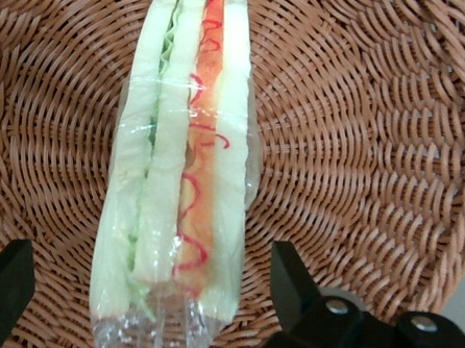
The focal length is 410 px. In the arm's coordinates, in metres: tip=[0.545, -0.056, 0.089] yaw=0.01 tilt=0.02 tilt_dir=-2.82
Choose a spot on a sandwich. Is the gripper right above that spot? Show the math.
Sandwich: pixel (180, 175)
Where the gripper would land: (155, 247)
Offset right in the picture: about 0.011 m
Offset up in the picture: about 0.035 m
Picture right, in the arm's axes = (cos(yaw), sin(yaw)) = (cos(0.01), sin(0.01)) = (1.000, 0.010)
Picture up, in the arm's axes = (-sin(yaw), cos(yaw)) = (-0.010, 1.000)
Move = offset right * picture right + offset up * picture up = 0.011 * (1.000, 0.010) + 0.035 * (-0.010, 1.000) = (0.011, 0.035) m
Target = tip + move = (0.545, -0.056) + (0.011, 0.035) = (0.556, -0.021) m
Length of the move = sqrt(0.011^2 + 0.035^2) = 0.037 m
Lined up (within 0.02 m)? 0.037 >= 0.02, so no
